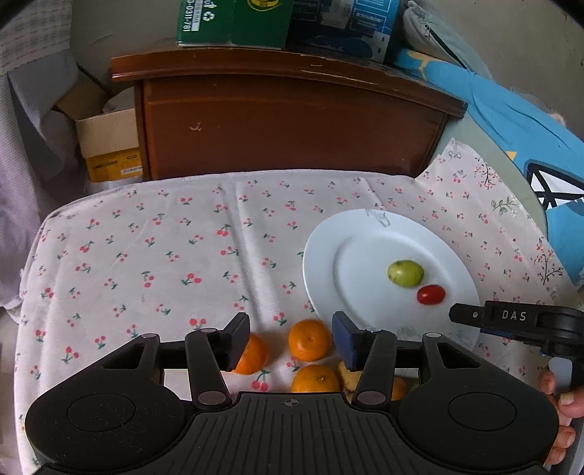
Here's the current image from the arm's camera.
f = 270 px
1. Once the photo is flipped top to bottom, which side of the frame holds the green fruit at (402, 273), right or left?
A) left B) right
B
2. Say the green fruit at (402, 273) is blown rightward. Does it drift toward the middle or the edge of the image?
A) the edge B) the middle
A
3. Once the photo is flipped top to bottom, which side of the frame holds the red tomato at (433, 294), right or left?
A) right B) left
A
